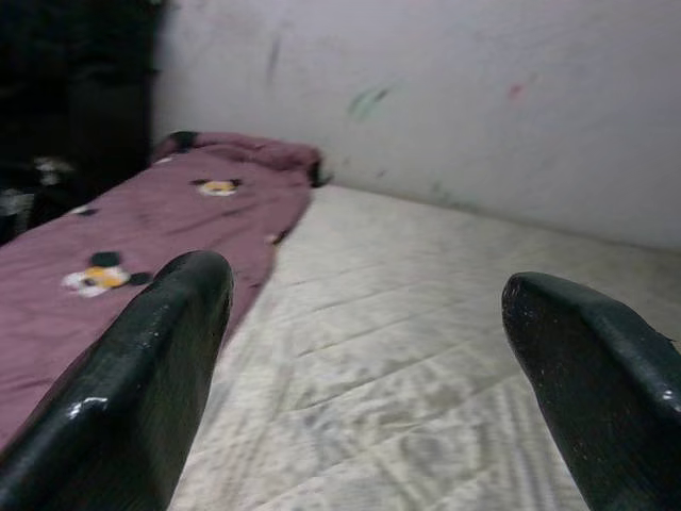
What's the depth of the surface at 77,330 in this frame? Roughly 616 mm
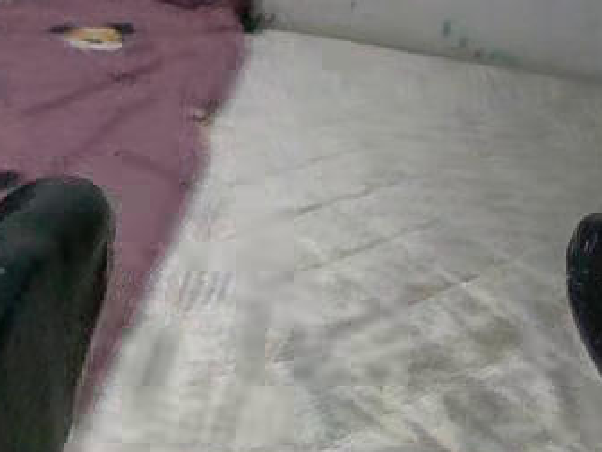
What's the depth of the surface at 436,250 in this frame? Roughly 838 mm
